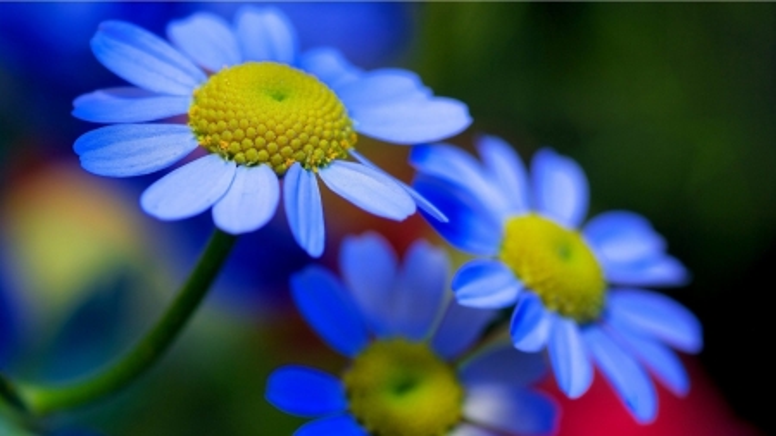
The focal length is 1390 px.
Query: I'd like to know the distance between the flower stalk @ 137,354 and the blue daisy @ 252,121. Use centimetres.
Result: A string stretched from the flower stalk @ 137,354 to the blue daisy @ 252,121 would measure 1.7 cm.
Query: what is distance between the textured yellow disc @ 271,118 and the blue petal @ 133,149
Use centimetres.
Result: The textured yellow disc @ 271,118 and the blue petal @ 133,149 sit about 0.9 cm from each other.
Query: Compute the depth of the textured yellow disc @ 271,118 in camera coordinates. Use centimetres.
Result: The distance from the camera to the textured yellow disc @ 271,118 comes out to 8.5 cm.
